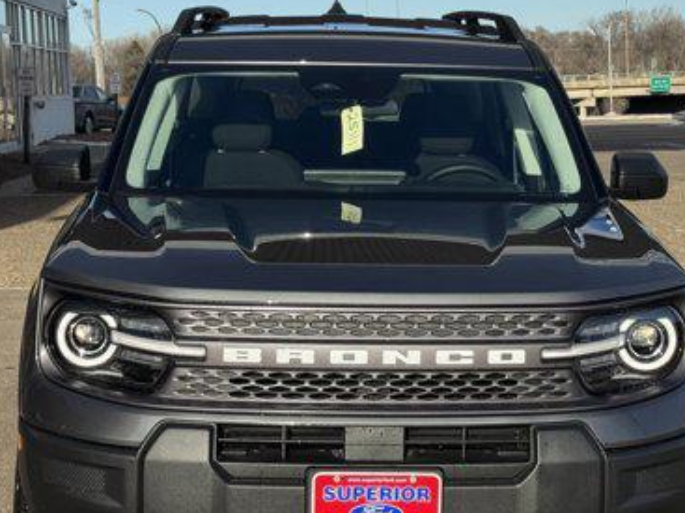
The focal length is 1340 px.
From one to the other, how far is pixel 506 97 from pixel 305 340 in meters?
1.87

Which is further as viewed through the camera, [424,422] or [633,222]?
[633,222]

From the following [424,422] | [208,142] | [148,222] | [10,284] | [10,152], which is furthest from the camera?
[10,152]

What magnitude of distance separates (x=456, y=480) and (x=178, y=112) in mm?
1965

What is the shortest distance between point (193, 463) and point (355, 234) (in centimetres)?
86

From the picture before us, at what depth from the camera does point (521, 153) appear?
4.65 metres

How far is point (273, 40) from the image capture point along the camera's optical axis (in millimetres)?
4759

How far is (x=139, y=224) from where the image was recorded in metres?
3.82

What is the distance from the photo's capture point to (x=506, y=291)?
3.24 metres

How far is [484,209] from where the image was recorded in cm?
404

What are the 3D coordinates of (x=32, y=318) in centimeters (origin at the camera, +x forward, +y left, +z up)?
(349, 80, -16)

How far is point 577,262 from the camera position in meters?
3.45

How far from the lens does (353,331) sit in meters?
3.22

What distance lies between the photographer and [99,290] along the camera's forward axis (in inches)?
131

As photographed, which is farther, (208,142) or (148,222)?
(208,142)

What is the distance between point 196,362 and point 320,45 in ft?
6.04

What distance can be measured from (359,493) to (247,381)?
0.37 meters

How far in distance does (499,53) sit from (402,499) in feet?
6.92

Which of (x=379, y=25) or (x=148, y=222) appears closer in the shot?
(x=148, y=222)

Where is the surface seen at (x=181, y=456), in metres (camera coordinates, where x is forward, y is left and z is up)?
(3.13, 0.37, -0.46)

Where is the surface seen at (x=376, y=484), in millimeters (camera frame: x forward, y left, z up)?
(3132, -78, -525)

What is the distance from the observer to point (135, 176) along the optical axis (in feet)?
14.3

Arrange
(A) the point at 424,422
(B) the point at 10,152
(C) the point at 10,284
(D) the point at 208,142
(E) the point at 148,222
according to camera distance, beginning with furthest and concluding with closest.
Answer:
(B) the point at 10,152, (C) the point at 10,284, (D) the point at 208,142, (E) the point at 148,222, (A) the point at 424,422
